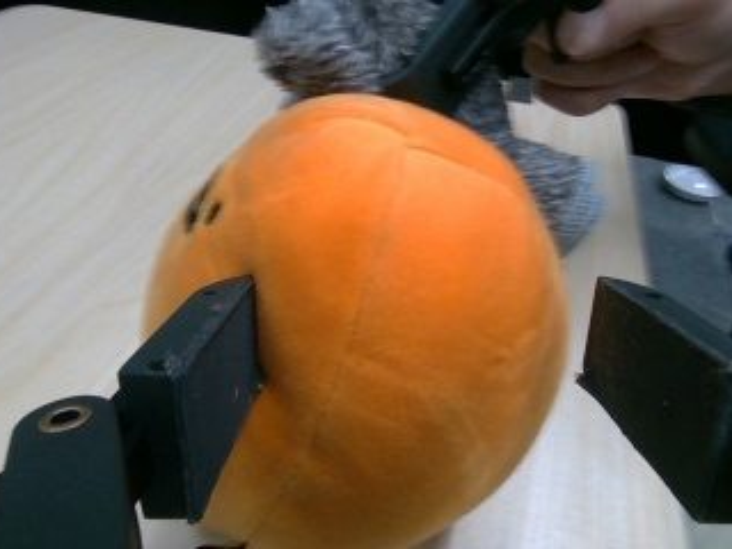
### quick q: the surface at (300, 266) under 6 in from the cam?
yes

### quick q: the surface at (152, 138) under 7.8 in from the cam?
no

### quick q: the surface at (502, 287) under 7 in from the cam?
yes

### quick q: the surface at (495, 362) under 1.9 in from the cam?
no

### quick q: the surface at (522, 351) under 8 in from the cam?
yes

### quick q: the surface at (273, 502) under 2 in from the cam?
no

